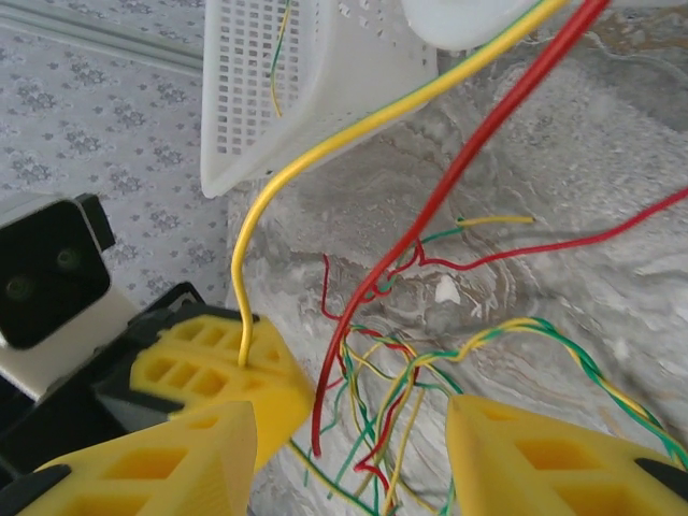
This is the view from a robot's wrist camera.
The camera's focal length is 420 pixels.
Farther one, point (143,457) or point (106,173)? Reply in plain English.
Point (106,173) is further.
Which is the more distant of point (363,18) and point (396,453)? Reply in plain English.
Point (396,453) is the more distant one.
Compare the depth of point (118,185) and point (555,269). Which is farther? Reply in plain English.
Point (118,185) sits farther back.
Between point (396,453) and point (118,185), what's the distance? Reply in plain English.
roughly 24.9 in
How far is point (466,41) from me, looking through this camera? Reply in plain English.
I'd estimate 4.6 in.
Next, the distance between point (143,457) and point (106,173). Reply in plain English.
They're about 28.9 in apart.
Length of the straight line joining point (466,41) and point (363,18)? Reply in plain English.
I get 4.4 in.
